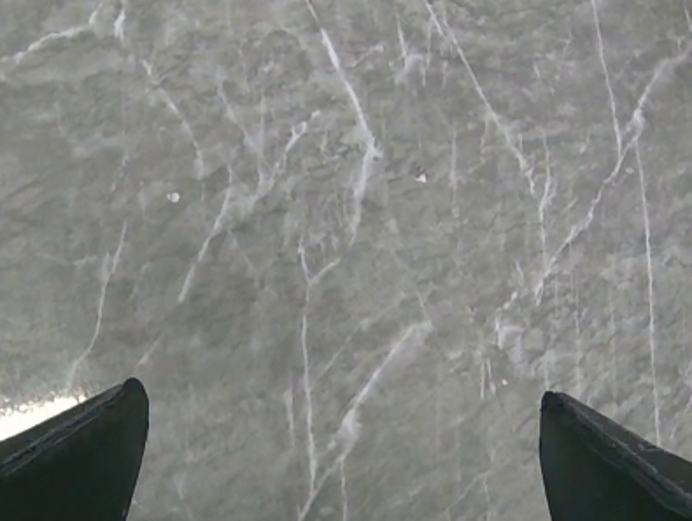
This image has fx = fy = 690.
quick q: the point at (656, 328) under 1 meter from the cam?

yes

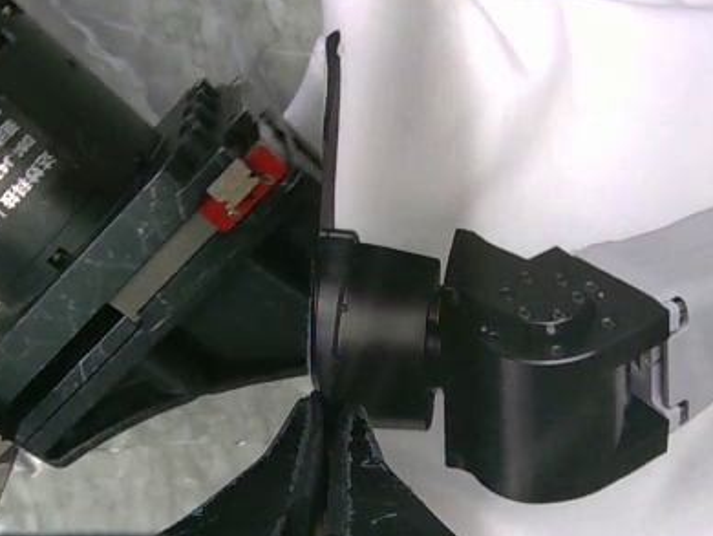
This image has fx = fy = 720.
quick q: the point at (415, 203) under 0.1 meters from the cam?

no

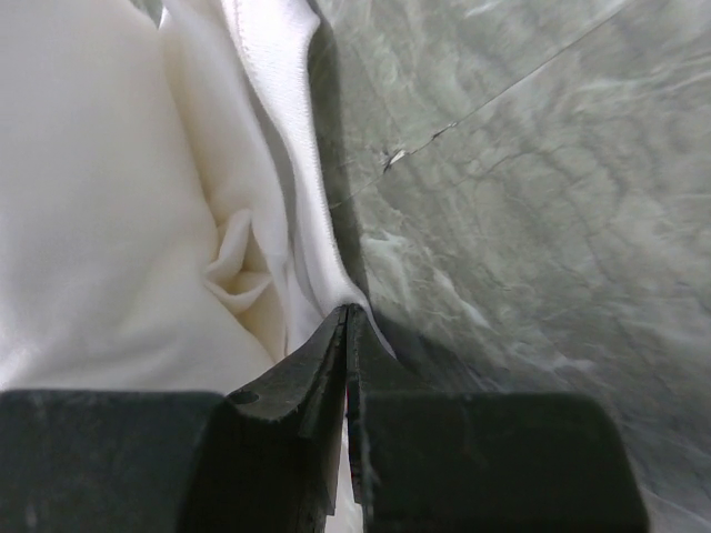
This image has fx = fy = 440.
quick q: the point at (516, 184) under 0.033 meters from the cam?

no

